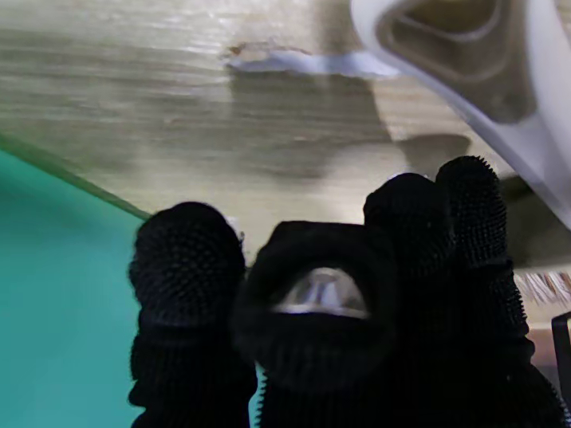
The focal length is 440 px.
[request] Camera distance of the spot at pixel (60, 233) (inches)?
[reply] It's 5.1in away.
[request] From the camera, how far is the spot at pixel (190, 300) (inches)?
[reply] That's 2.9in.
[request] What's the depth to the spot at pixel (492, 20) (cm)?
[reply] 6.4cm from the camera.
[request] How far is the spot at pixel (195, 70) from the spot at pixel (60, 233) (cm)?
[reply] approx 6.7cm
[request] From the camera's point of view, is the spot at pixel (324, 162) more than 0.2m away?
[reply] nope
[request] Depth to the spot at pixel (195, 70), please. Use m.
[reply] It's 0.090m away.
